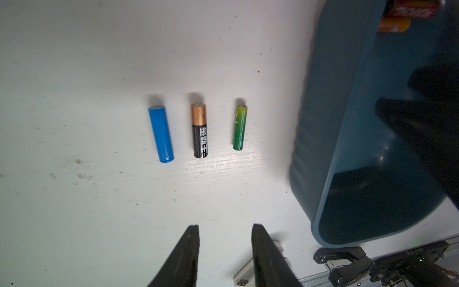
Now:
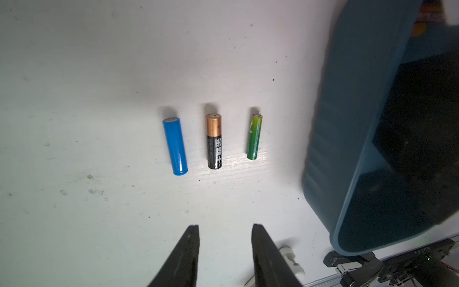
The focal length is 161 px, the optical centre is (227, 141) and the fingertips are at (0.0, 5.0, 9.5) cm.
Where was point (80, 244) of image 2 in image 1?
[70, 228]
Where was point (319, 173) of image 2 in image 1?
[304, 167]
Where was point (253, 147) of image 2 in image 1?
[239, 137]
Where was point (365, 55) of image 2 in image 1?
[342, 48]
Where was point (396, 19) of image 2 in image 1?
[365, 13]
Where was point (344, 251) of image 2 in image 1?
[326, 242]
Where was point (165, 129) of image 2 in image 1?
[150, 117]
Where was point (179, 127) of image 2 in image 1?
[164, 115]
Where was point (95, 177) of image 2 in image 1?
[83, 161]
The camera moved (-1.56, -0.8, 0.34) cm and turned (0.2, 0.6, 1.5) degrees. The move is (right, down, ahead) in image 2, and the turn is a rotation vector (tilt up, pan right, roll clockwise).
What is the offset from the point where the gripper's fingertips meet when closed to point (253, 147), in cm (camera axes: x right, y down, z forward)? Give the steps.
In image 1: (239, 137)
Lens distortion: small
Corrected for the turn = (239, 137) rotated by (-0.2, -0.6, -1.5) degrees = (237, 137)
Parallax in x = 237 - 253 = -16 px
Pixels from centre = 237 - 227 = 10 px
Depth = (focal length × move right - pixels from centre × move ahead) / parallax = (161 × (-1.56) - 10 × 0.34) / (-16) = (-251.16 - 3.4) / (-16) = -254.56 / (-16) = 15.9 cm
Right of the camera = (x - centre x) × depth / focal length = (253 - 227) × 15.9 / 161 = 2.6 cm
Down from the camera = (y - centre y) × depth / focal length = (147 - 141) × 15.9 / 161 = 0.6 cm
From the fingertips = (right, down, depth) - fingertips = (2.6, 0.6, 15.9) - (0.0, 5.0, 9.5) = (2.6, -4.4, 6.4) cm
Would closing now pinch that exact spot? no
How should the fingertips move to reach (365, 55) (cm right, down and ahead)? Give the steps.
In image 1: (342, 48)
Lens distortion: small
Corrected for the turn = (342, 48) rotated by (-0.2, -0.6, -1.5) degrees = (337, 46)
Parallax in x = 337 - 365 = -28 px
Pixels from centre = 337 - 227 = 110 px
Depth = (focal length × move right - pixels from centre × move ahead) / parallax = (161 × (-1.56) - 110 × 0.34) / (-28) = (-251.16 - 37.4) / (-28) = -288.56 / (-28) = 10.3 cm
Right of the camera ≈ 8.9 cm
Down from the camera ≈ -5.2 cm
From the fingertips = (right, down, depth) - fingertips = (8.9, -5.2, 10.3) - (0.0, 5.0, 9.5) = (8.9, -10.2, 0.8) cm
Would closing now pinch that exact spot? no
